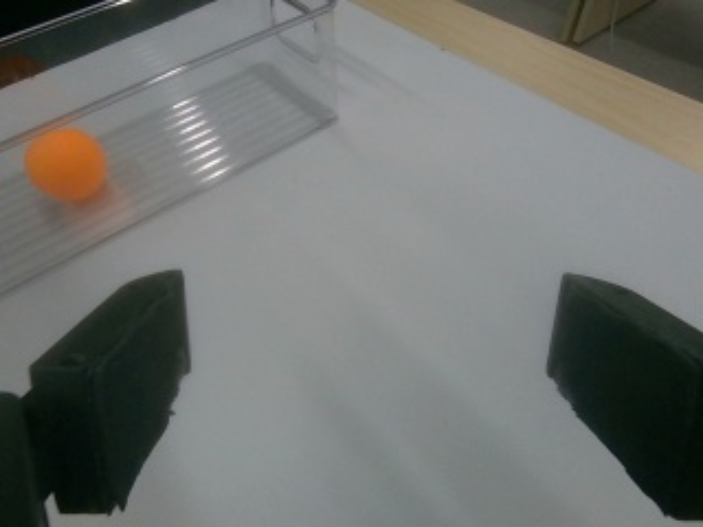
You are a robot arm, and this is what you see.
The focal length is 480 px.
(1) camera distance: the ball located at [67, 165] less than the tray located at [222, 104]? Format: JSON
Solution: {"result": true}
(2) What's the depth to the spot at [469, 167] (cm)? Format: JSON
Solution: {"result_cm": 27.8}
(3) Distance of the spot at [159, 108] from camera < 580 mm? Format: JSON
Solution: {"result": true}
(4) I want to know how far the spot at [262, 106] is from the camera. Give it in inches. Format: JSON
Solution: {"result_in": 12.4}
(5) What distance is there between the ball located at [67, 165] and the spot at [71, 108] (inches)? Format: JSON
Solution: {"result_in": 2.5}
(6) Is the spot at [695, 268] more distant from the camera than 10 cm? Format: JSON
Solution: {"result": true}
